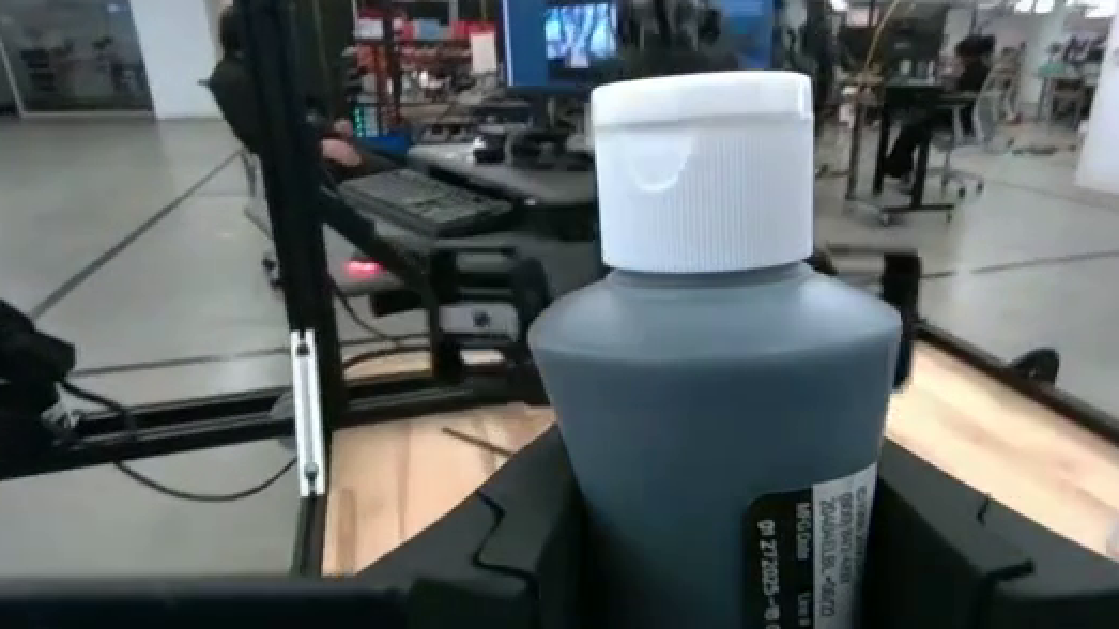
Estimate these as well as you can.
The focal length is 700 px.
Query: Tell me how wide the white cap at pixel column 702, row 135 is. Answer in a sentence.
Result: A gripper closing on the white cap at pixel column 702, row 135 needs an opening of about 2.5 cm.
Query: How far does the grey-blue squeeze bottle lie from the point of view of this shot? Answer in a sentence.
Result: The camera is separated from the grey-blue squeeze bottle by 7.2 cm.
